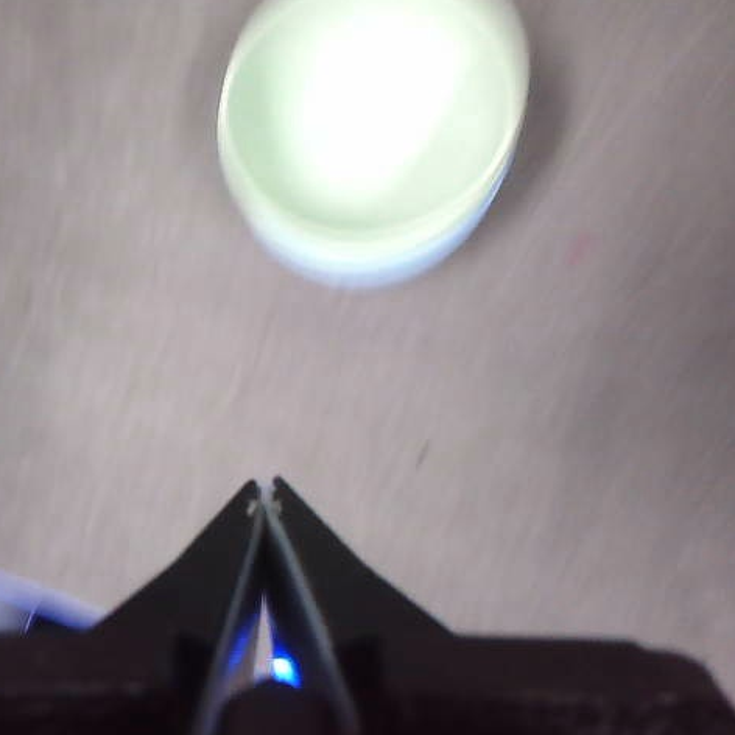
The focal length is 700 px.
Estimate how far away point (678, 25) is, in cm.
39.4
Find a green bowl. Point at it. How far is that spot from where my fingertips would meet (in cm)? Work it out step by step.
Where the fingertips would meet: at (265, 497), depth ≈ 13.4 cm
Green bowl: at (372, 103), depth ≈ 40.5 cm
Forward = object depth − fingertip depth = 40.5 − 13.4 = 27.1 cm
Right of the fingertips ≈ 6.1 cm
Down from the fingertips ≈ -17.5 cm
Total distance = √(forward² + right² + down²) = √(27.1² + 6.1² + (-17.5)²) = 32.8 cm
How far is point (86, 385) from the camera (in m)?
0.418
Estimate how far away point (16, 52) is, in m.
0.479
